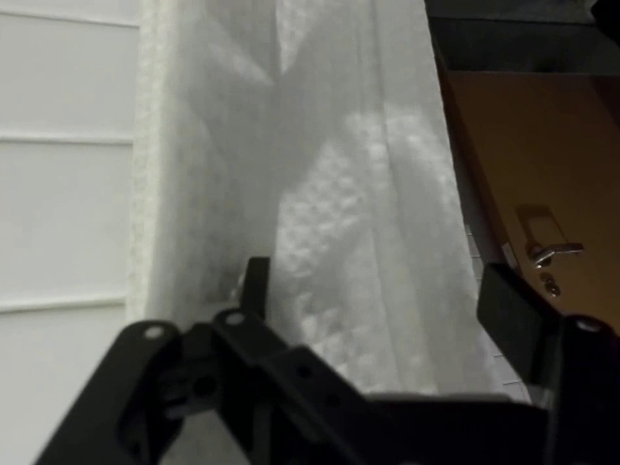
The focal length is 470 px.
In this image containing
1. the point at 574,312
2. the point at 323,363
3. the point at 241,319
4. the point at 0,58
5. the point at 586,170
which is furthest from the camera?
the point at 586,170

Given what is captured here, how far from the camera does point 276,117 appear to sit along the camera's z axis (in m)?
0.21

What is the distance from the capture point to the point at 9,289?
17.7 centimetres

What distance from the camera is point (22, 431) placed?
0.16 meters

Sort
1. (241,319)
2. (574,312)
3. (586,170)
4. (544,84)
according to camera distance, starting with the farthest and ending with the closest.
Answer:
(544,84) → (586,170) → (574,312) → (241,319)

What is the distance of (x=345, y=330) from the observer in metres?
0.18

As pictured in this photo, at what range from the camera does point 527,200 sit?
60.32 inches

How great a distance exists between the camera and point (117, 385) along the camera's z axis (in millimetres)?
91

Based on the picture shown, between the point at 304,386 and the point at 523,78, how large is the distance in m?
2.03

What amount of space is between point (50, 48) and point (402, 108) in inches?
6.85

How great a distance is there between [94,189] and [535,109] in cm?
187.0

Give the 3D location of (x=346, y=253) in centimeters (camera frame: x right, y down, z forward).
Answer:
(1.5, 0.9, 19.9)

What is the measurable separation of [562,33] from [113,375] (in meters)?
2.43

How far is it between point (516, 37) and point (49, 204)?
216.7 cm

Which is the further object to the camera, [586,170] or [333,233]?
[586,170]

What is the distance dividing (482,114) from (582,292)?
68.1cm

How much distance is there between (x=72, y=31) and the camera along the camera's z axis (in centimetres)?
23.4

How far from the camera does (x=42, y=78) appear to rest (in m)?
0.22

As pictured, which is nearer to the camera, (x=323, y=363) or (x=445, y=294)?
(x=323, y=363)

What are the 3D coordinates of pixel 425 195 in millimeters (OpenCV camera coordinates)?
(52, -17, 215)

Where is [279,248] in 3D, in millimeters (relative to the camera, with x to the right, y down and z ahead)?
(-12, 7, 194)

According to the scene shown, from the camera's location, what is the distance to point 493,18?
1987mm

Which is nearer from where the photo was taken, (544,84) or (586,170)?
(586,170)
